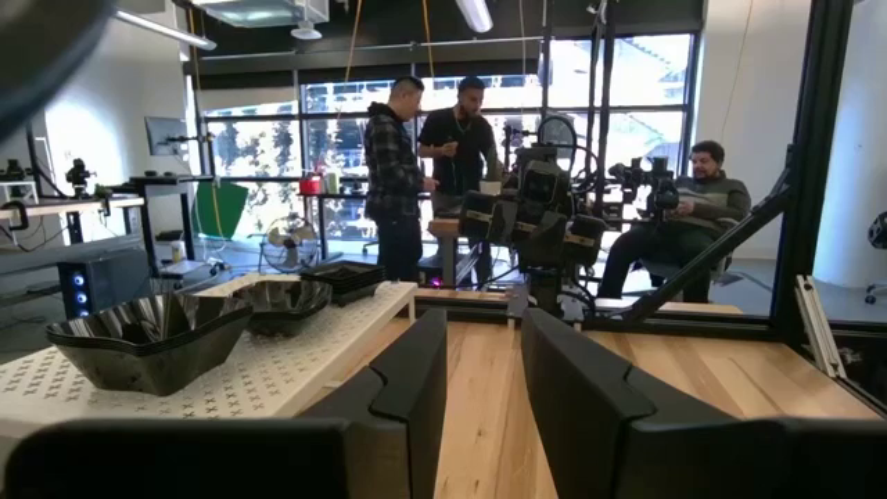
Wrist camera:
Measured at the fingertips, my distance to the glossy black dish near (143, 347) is 21.5 cm.
